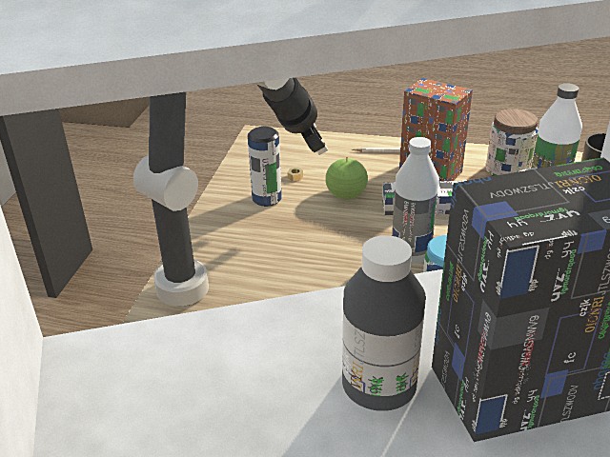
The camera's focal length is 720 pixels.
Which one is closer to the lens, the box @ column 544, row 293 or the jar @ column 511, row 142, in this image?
the box
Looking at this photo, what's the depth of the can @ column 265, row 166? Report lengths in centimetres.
120.5 cm
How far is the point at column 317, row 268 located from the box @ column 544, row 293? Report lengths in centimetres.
72.1 cm
